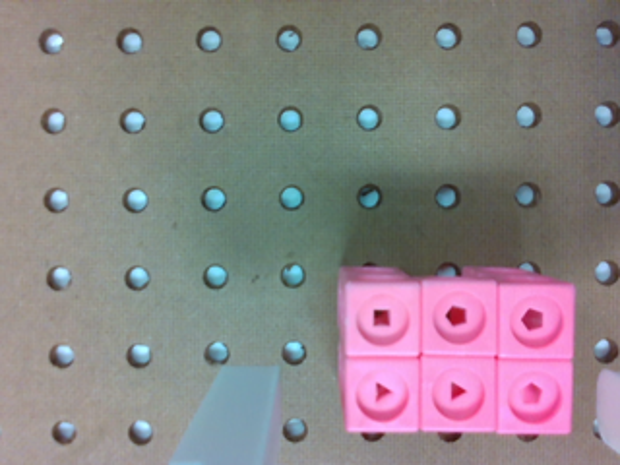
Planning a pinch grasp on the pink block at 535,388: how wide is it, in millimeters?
19 mm
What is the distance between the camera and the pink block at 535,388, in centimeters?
15.8 cm
